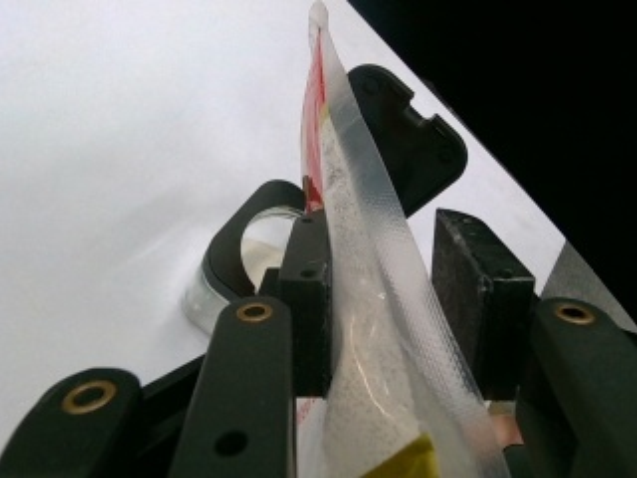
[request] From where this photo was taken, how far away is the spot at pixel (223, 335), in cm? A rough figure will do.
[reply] About 7 centimeters
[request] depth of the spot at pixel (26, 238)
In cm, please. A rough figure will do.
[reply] About 25 centimeters
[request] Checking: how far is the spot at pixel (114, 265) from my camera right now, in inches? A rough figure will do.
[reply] About 11 inches
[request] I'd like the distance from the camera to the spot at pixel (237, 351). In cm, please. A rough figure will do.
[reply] About 7 centimeters
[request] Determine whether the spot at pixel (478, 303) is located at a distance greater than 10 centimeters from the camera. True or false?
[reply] False
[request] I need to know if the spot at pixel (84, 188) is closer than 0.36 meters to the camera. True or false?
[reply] True
